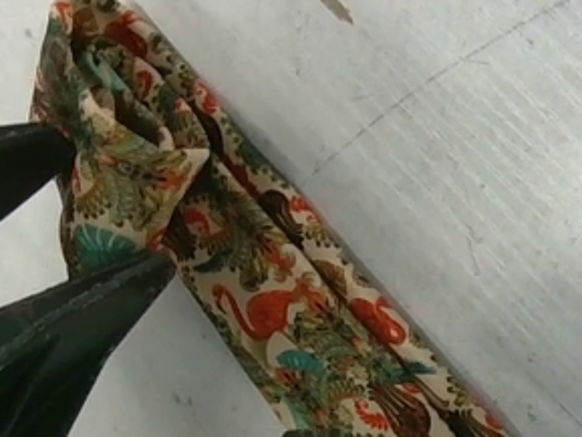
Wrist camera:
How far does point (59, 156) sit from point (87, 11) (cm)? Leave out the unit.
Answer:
3.7
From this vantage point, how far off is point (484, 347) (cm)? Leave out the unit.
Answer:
17.3
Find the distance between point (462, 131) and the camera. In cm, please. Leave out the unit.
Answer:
16.8
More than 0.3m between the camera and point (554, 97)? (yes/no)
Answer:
no
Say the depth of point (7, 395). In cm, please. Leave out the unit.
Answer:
16.7
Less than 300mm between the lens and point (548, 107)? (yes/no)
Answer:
yes
